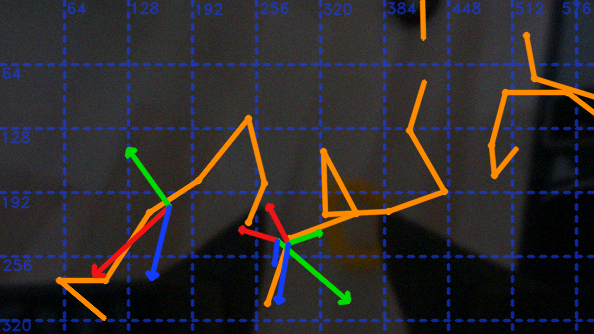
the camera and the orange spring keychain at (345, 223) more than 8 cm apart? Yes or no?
Yes
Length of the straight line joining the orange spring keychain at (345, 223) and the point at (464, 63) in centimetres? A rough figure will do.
15 cm
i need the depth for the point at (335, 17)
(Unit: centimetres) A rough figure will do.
19 cm
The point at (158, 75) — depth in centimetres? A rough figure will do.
15 cm
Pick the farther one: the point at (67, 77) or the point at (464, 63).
The point at (464, 63)
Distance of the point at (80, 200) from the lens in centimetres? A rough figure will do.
14 cm
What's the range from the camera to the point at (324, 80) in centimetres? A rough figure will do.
18 cm
